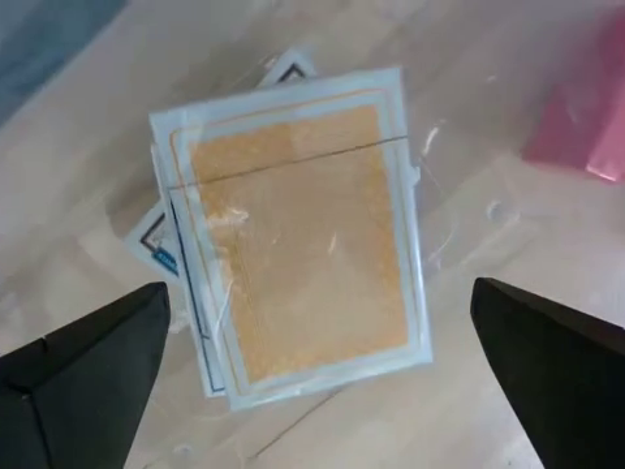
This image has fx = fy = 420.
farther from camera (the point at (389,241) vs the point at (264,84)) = the point at (264,84)
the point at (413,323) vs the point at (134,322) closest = the point at (134,322)
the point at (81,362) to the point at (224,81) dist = 12 cm
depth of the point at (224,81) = 15 cm
